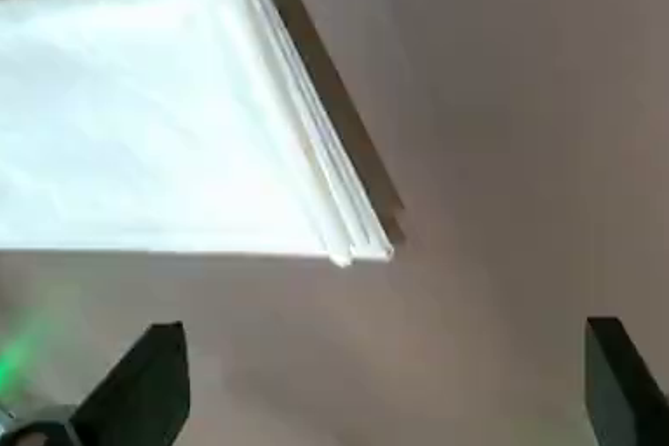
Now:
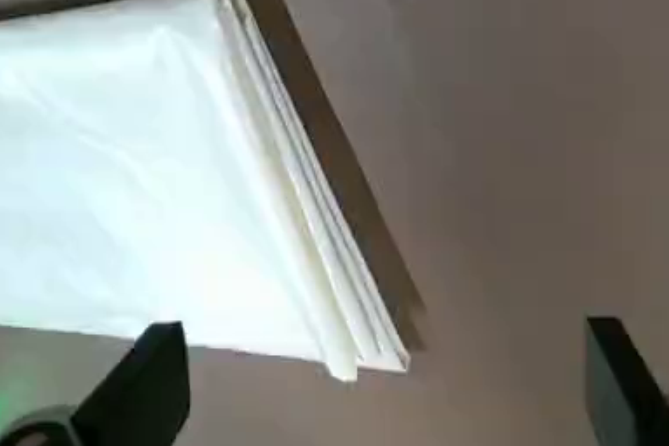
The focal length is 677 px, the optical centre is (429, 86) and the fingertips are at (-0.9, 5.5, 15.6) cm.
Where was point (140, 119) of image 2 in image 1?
[170, 64]
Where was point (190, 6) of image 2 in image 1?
out of view
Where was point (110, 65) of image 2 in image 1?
[144, 22]
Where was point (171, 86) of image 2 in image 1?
[197, 37]
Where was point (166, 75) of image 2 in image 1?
[193, 29]
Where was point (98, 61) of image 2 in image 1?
[135, 18]
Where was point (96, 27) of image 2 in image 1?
out of view
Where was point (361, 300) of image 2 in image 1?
[354, 202]
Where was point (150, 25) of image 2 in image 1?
out of view
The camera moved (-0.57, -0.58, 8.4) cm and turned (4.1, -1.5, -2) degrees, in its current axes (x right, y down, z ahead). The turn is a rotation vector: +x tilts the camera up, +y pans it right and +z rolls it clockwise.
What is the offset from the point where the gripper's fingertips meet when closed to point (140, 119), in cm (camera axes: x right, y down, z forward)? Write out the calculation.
In image 1: (170, 64)
Lens distortion: small
Without the rotation = (170, 64) rotated by (-4.1, 1.5, 2) degrees = (190, 104)
Parallax in x = 190 - 140 = 50 px
Pixels from centre = 190 - 429 = -239 px
Depth = (focal length · move right - pixels from centre · move ahead) / parallax = (677 · (-0.57) - (-239) · 8.4) / 50 = (-385.89 - (-2007.6)) / 50 = 1621.71 / 50 = 32.4 cm
Right of the camera = (x - centre x) · depth / focal length = (140 - 429) · 32.4 / 677 = -13.8 cm
Down from the camera = (y - centre y) · depth / focal length = (119 - 86) · 32.4 / 677 = 1.6 cm
From the fingertips = (right, down, depth) - fingertips = (-13.8, 1.6, 32.4) - (-0.9, 5.5, 15.6) = (-12.9, -3.9, 16.8) cm
Would the fingertips close on that exact spot? no
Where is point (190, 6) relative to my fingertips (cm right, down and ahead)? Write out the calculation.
In image 1: out of view, so can't triangulate
Depth ≈ 26.8 cm
Right of the camera = (x - centre x) · depth / focal length = (190 - 429) · 26.8 / 677 = -9.5 cm
Down from the camera = (y - centre y) · depth / focal length = (6 - 86) · 26.8 / 677 = -3.2 cm
From the fingertips = (right, down, depth) - fingertips = (-9.5, -3.2, 26.8) - (-0.9, 5.5, 15.6) = (-8.6, -8.7, 11.2) cm
Would the fingertips close on that exact spot? no
